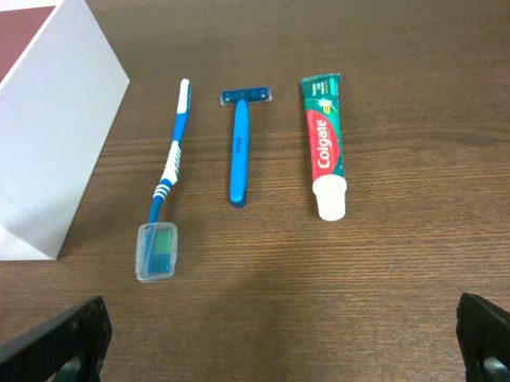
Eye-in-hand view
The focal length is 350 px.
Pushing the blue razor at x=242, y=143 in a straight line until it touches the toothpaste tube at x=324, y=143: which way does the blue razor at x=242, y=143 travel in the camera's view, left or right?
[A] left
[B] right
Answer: B
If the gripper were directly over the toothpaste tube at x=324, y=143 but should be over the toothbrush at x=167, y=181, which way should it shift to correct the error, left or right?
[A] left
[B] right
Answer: A
